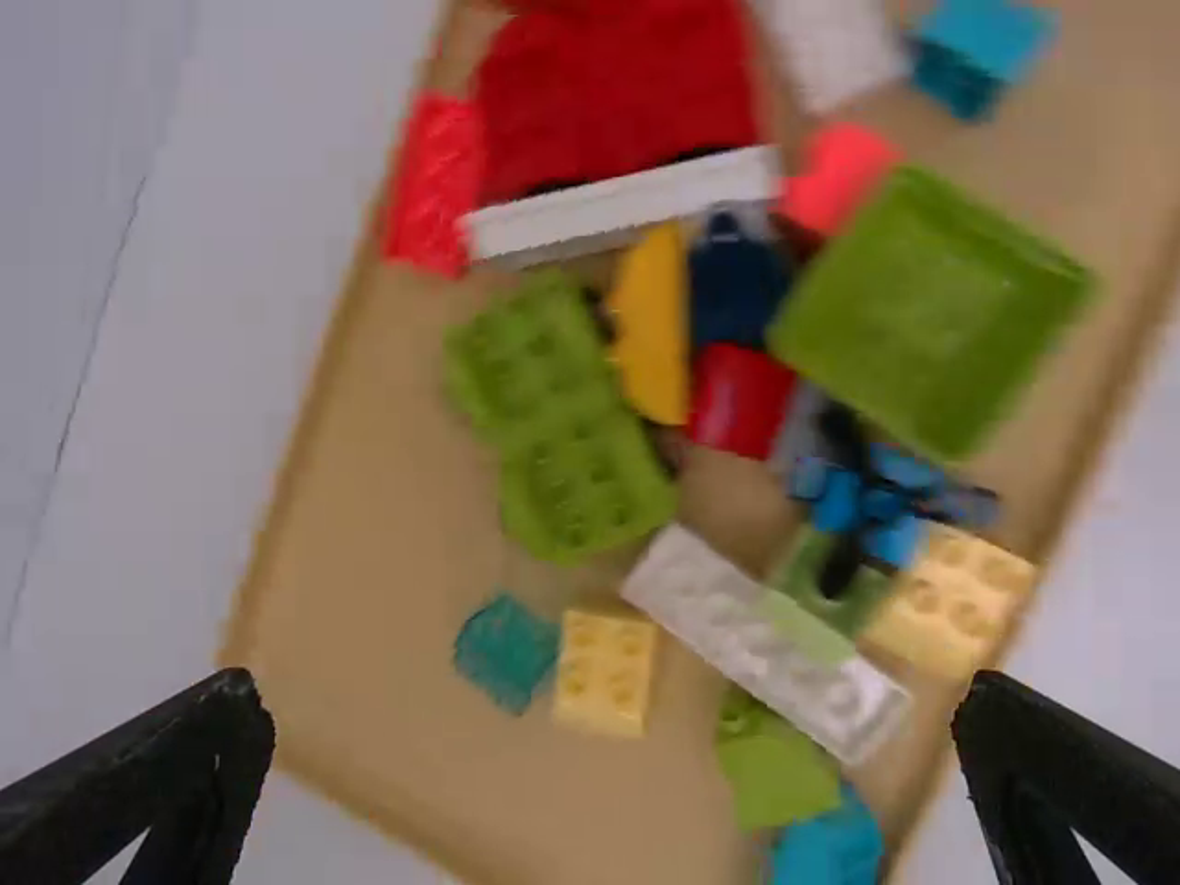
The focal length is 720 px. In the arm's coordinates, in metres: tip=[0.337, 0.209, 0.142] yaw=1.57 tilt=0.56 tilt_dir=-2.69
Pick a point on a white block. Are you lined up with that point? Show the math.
White block: pixel (767, 642)
Spot straight below the gripper: (729, 568)
Offset right in the picture ≈ 0.012 m
Offset up in the picture ≈ -0.025 m
Picture right, in the arm's axes = (cos(yaw), sin(yaw)) = (cos(1.57), sin(1.57)) = (0.001, 1.000)
Picture up, in the arm's axes = (-sin(yaw), cos(yaw)) = (-1.000, 0.001)
Move = offset right · picture right + offset up · picture up = 0.012 · (0.001, 1.000) + (-0.025) · (-1.000, 0.001) = (0.025, 0.012) m
Goal = tip + move = (0.337, 0.209) + (0.025, 0.012) = (0.362, 0.221) m
Distance to move = √(0.025² + 0.012²) = 0.028 m
Lined up (within 0.02 m)? 0.028 ≥ 0.02, so no
